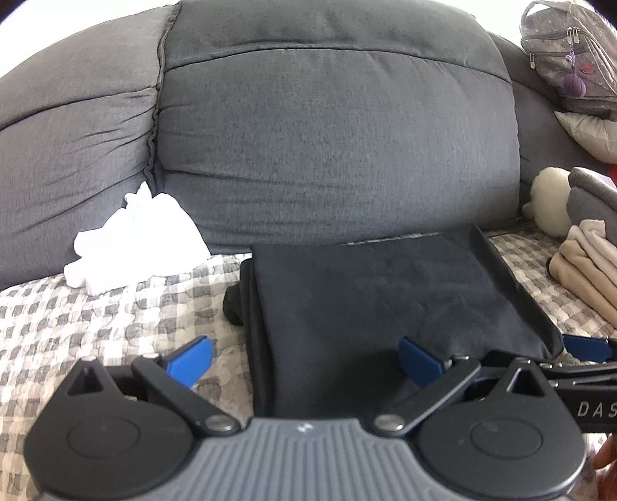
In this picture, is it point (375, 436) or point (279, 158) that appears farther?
point (279, 158)

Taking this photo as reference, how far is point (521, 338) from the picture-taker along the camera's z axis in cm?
16.6

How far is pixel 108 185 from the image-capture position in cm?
30.4

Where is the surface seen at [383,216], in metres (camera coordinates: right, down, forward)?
(0.094, -0.065, 0.327)

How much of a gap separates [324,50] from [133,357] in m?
0.419

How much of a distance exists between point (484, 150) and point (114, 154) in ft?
1.677

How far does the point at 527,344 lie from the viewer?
0.159 meters

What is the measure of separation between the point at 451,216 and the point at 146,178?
1.406ft

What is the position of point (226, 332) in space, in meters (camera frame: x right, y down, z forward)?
(-0.060, 0.046, 0.214)

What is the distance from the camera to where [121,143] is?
12.11 inches

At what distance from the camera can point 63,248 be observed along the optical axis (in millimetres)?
280

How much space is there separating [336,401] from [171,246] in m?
0.239

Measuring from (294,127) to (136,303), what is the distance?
0.257 metres

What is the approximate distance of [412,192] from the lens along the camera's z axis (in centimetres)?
32.2

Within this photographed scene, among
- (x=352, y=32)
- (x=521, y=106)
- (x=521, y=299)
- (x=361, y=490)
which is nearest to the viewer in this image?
(x=361, y=490)

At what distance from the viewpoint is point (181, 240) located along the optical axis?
29.2 cm

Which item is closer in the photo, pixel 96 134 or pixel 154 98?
pixel 96 134

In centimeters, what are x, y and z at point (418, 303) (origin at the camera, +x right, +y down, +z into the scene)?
(8.4, 2.3, 20.0)

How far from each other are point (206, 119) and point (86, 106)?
7.36 inches

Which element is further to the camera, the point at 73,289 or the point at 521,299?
the point at 73,289

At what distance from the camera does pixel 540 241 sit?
0.342m

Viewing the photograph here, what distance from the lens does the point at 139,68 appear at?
0.299 meters

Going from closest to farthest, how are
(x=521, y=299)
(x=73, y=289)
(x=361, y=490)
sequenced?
(x=361, y=490), (x=521, y=299), (x=73, y=289)
